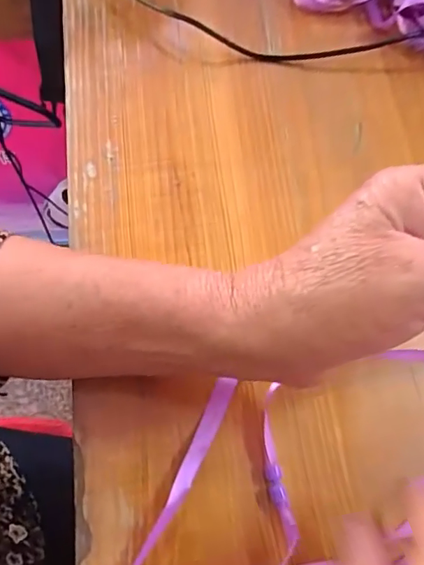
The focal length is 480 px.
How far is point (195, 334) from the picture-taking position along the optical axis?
0.630ft

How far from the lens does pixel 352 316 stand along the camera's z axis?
0.540 feet

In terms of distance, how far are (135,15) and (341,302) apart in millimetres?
296

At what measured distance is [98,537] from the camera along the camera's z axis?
0.737 ft

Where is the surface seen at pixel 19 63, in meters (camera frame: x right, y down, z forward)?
(-0.195, -0.218, 0.492)

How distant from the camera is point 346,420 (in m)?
0.257

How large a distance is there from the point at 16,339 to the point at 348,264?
154 mm

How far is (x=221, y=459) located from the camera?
249 mm

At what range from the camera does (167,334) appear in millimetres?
199

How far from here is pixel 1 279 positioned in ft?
0.721

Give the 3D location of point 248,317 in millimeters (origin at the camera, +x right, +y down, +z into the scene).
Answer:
(13, 14, 179)

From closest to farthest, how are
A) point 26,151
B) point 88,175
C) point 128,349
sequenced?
point 128,349
point 88,175
point 26,151

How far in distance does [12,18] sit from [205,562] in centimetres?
46.8

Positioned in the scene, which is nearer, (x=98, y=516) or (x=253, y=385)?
(x=98, y=516)

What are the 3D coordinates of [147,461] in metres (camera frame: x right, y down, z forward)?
(-0.034, 0.094, 0.243)

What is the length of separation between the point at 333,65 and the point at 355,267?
25.1 cm

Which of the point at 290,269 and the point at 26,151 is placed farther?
the point at 26,151

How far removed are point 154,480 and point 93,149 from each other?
8.15 inches

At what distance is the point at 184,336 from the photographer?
0.196 metres

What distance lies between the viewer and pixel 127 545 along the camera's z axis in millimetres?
225

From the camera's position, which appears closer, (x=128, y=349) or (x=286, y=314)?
(x=286, y=314)

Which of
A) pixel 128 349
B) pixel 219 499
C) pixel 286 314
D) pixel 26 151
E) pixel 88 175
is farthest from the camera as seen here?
pixel 26 151
